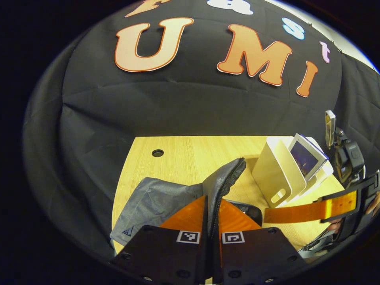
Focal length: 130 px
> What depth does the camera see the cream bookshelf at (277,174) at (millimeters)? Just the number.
312
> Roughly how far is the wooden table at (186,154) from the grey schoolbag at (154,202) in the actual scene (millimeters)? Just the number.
299
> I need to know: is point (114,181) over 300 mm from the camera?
Yes
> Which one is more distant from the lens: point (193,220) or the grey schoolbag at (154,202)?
grey schoolbag at (154,202)
